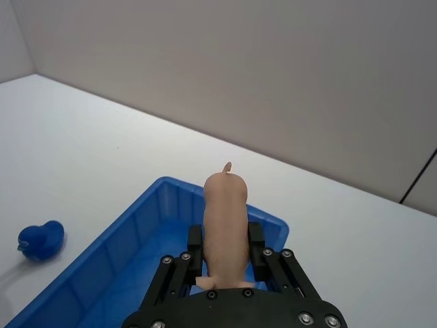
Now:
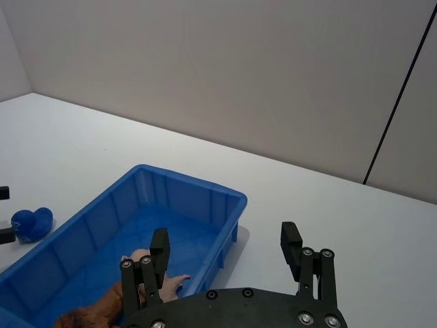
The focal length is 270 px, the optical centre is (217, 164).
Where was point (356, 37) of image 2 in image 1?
[421, 44]
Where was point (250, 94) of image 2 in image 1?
[283, 97]
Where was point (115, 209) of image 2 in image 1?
[136, 229]
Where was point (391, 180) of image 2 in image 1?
[432, 202]
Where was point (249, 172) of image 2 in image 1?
[276, 183]
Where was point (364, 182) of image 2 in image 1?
[400, 202]
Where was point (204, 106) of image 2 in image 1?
[228, 106]
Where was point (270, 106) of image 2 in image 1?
[304, 113]
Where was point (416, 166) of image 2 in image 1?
out of view
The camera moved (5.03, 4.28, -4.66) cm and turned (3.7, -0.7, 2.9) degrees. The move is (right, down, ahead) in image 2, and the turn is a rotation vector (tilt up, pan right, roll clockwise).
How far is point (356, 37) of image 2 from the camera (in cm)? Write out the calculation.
Match in image 1: (421, 44)
Lens distortion: small
Without the rotation = (421, 44) rotated by (-3.7, 0.7, -2.9) degrees = (415, 53)
Shift in x = 415 - 356 = 59 px
Pixels from centre = 415 - 217 = 198 px
Depth = (focal length * move right - pixels from centre * move ahead) / shift = (270 * 5.03 - 198 * (-4.66)) / 59 = (1358.1 - (-922.68)) / 59 = 2280.78 / 59 = 38.7 cm
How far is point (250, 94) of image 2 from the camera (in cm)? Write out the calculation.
Match in image 1: (283, 97)
Lens distortion: small
Without the rotation = (283, 97) rotated by (-3.7, 0.7, -2.9) degrees = (283, 112)
Shift in x = 283 - 250 = 33 px
Pixels from centre = 283 - 217 = 66 px
Depth = (focal length * move right - pixels from centre * move ahead) / shift = (270 * 5.03 - 66 * (-4.66)) / 33 = (1358.1 - (-307.56)) / 33 = 1665.66 / 33 = 50.5 cm
